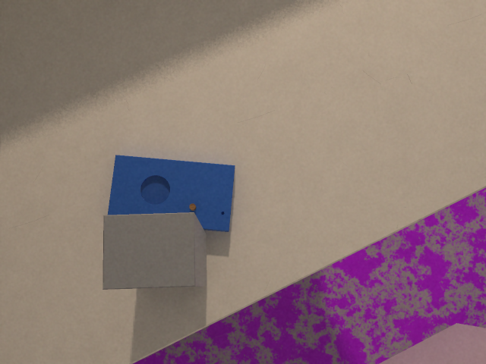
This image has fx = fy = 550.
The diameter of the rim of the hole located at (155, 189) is 39mm.
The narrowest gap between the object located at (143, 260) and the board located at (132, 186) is 5mm.
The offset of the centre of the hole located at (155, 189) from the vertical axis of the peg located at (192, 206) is 55mm.
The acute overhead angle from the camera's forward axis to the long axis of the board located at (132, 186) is 89 deg.
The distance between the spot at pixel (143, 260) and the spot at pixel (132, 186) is 231mm.
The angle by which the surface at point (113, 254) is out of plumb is 90 deg.
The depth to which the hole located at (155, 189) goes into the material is 5mm.
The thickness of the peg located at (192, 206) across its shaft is 8mm.
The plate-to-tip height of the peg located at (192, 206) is 9mm.
